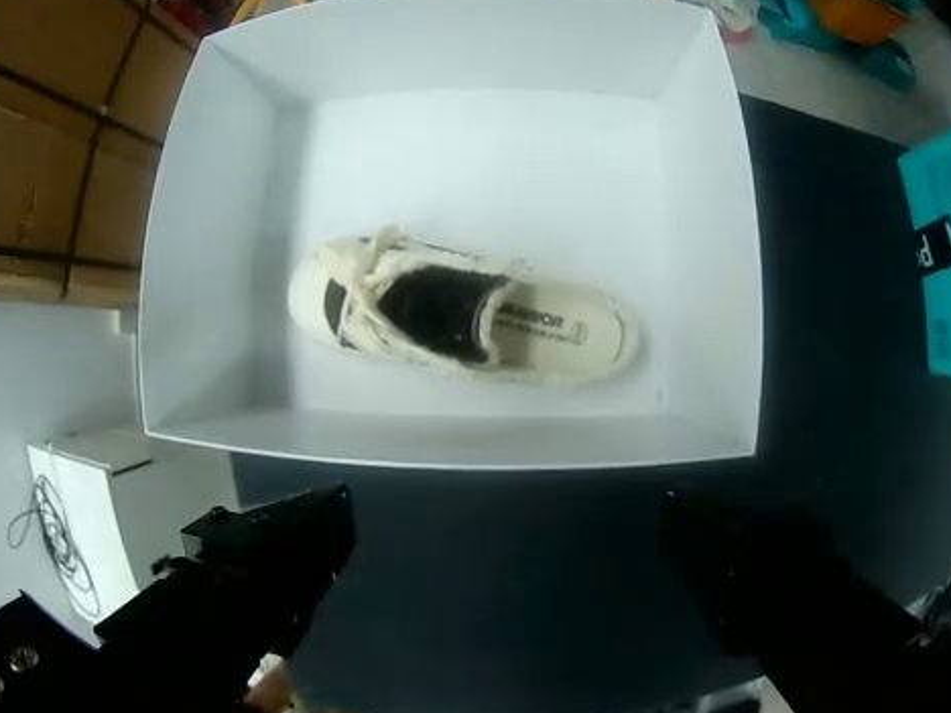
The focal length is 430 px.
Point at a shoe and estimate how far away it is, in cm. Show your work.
Location: (395, 297)
Endpoints: (450, 371), (477, 256)
Size in the image = √((477 - 450)² + (371 - 256)²) = 118 px
Real size ≈ 7.2 cm
Depth = focal length · real size / size in the image = 430 · 7.2 / 118 = 26.2 cm
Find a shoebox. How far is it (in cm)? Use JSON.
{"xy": [498, 116], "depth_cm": 34.1}
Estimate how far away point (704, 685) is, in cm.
34.3
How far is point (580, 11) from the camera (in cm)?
22.4
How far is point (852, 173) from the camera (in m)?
0.345
